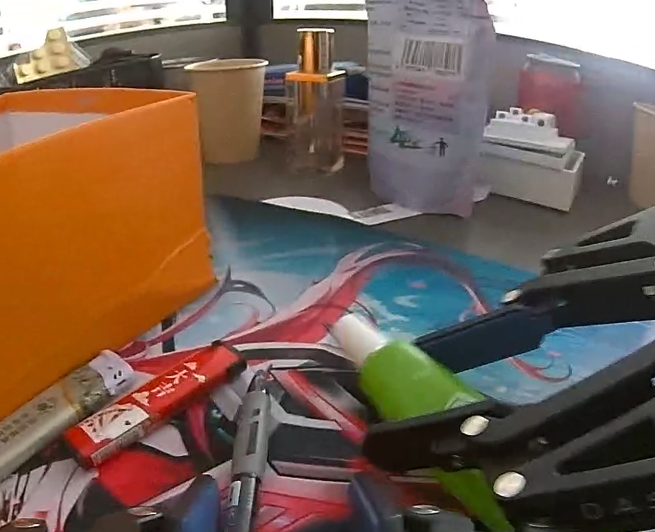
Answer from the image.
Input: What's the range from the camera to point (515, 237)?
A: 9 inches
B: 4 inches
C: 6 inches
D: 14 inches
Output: D
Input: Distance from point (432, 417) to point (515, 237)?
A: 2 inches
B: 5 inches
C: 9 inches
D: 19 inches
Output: C
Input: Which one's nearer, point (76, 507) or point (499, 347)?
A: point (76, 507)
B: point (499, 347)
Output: A
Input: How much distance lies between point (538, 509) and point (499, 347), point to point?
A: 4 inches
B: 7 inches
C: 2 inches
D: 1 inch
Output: A
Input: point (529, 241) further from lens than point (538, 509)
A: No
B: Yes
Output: B
